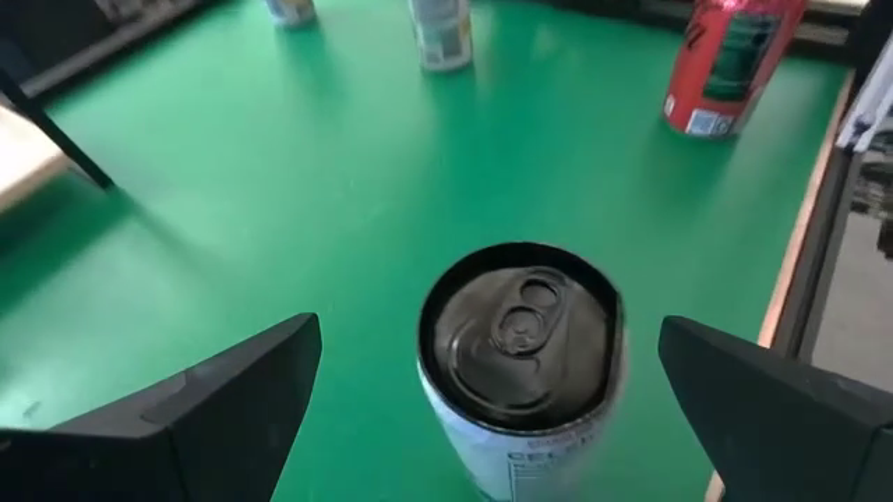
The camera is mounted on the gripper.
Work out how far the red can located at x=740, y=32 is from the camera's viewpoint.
11.1 inches
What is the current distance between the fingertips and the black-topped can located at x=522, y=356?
0.4 inches
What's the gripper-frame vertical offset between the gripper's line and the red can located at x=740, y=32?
3.6 inches up
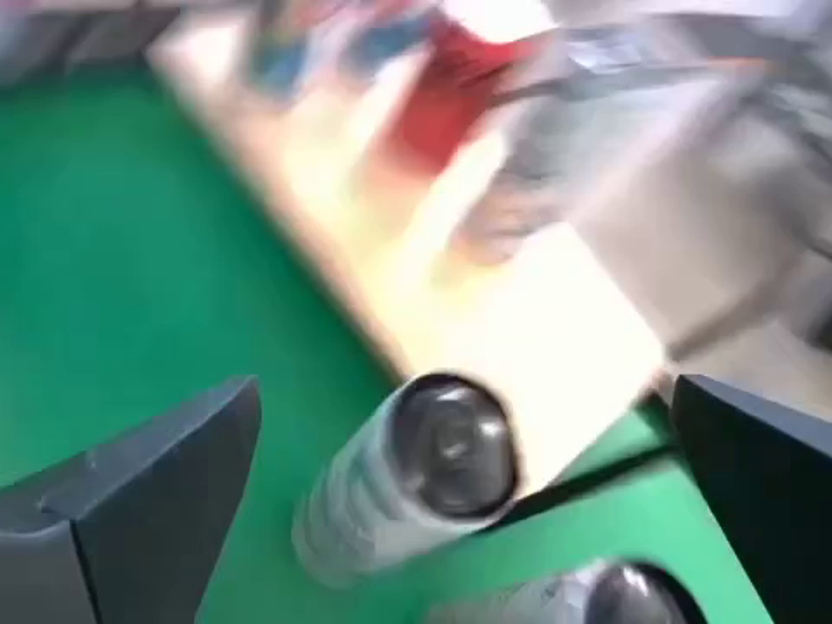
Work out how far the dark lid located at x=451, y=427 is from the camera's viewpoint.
7.8 inches
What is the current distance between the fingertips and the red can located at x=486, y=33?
11.2 inches
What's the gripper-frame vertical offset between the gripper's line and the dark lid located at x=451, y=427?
2.0 inches down
